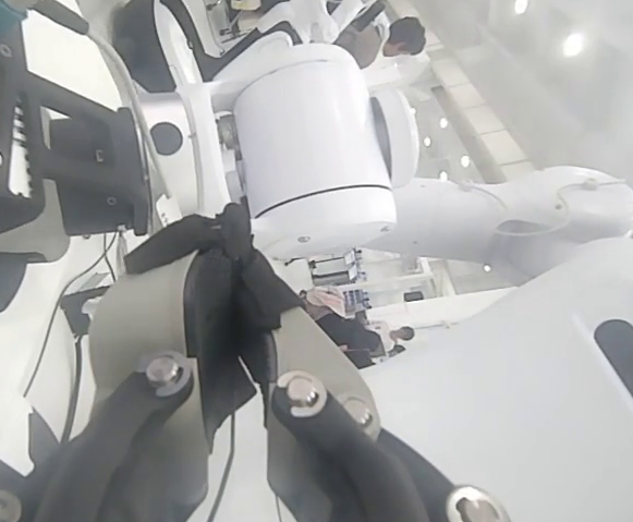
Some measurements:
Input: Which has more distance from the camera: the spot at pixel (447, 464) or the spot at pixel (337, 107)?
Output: The spot at pixel (447, 464)
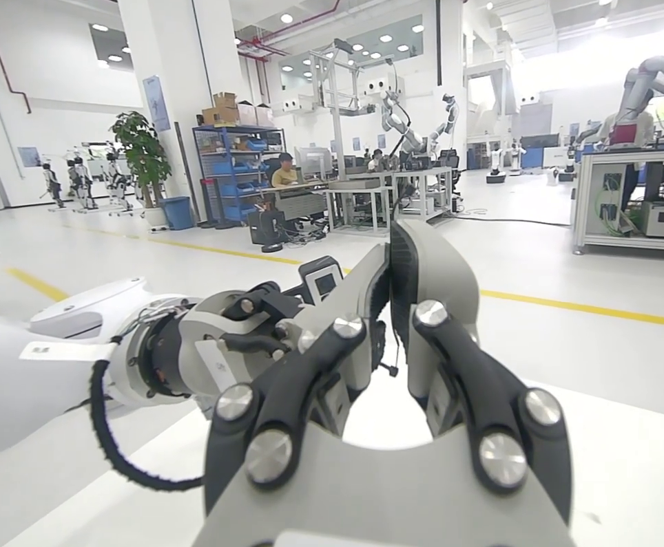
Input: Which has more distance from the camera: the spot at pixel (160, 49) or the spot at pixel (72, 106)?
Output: The spot at pixel (72, 106)
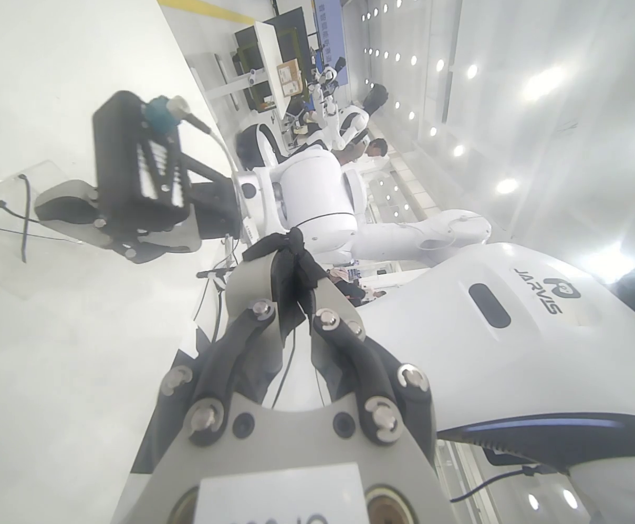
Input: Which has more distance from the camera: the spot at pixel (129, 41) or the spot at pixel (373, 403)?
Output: The spot at pixel (129, 41)
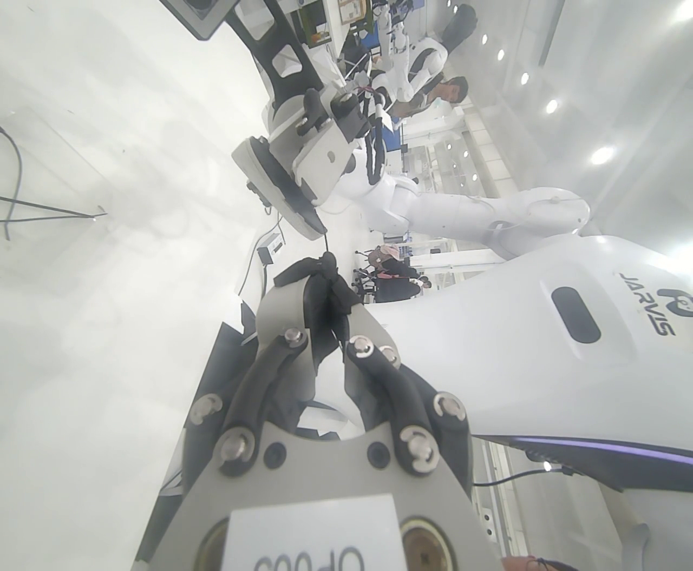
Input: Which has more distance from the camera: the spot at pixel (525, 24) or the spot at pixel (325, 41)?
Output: The spot at pixel (525, 24)
